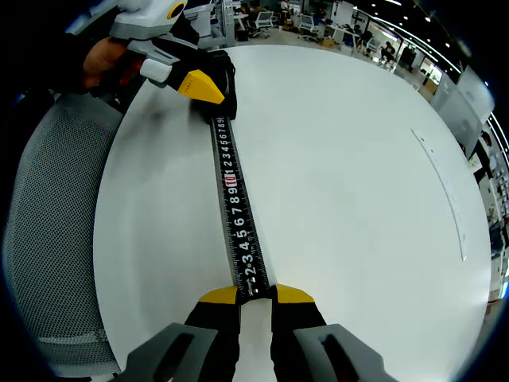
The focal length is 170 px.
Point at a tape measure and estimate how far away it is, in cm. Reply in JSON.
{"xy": [242, 244], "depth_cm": 12.0}
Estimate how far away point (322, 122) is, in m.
0.198
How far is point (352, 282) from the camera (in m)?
0.128
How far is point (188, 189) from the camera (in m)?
0.160
